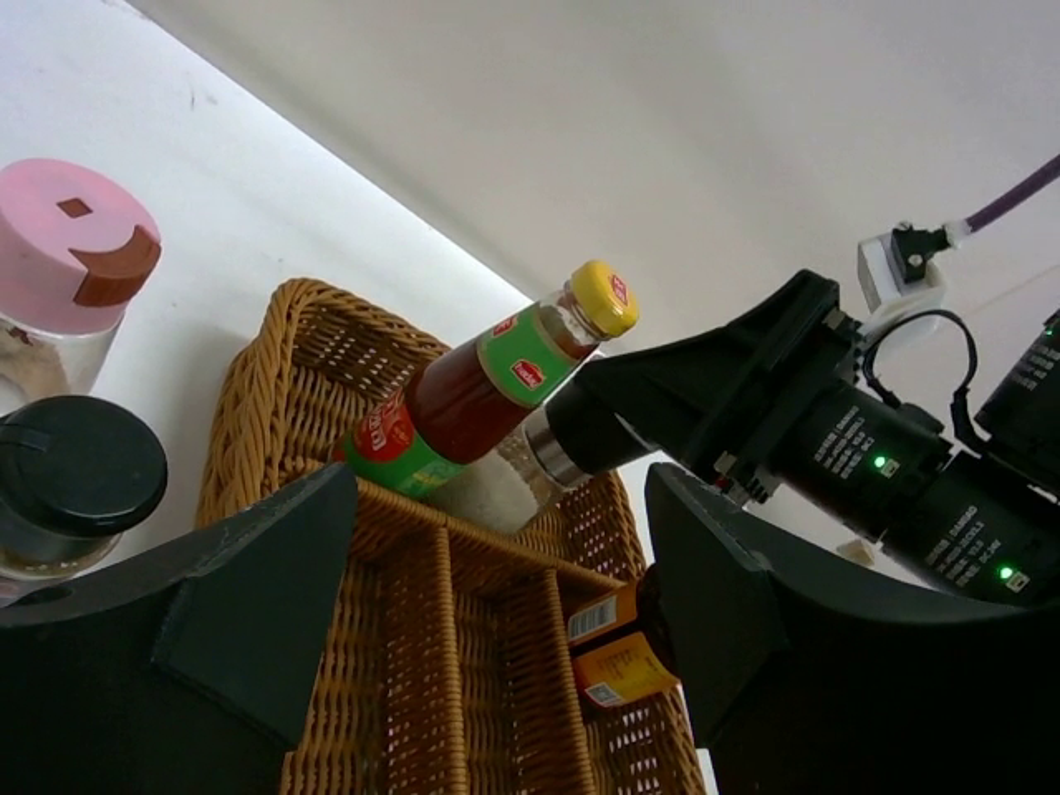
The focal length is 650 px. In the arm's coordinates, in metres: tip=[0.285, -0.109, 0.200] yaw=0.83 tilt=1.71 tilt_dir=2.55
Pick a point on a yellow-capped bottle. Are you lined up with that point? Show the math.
Yellow-capped bottle: at (481, 390)
Spot straight below the gripper: (138, 722)
Offset right in the image ~ 0.041 m
Offset up in the image ~ 0.120 m
Image right, in the arm's axes = (cos(yaw), sin(yaw)) = (cos(0.83), sin(0.83)) = (0.675, 0.738)
Image up, in the arm's axes = (-sin(yaw), cos(yaw)) = (-0.738, 0.675)
Move = offset right * image right + offset up * image up = 0.041 * (0.675, 0.738) + 0.120 * (-0.738, 0.675) = (-0.061, 0.111) m
New position = tip + move = (0.285, -0.109) + (-0.061, 0.111) = (0.224, 0.002) m
Length of the move = sqrt((-0.061)**2 + 0.111**2) = 0.127 m
Lined up (within 0.02 m)? 0.127 >= 0.02, so no
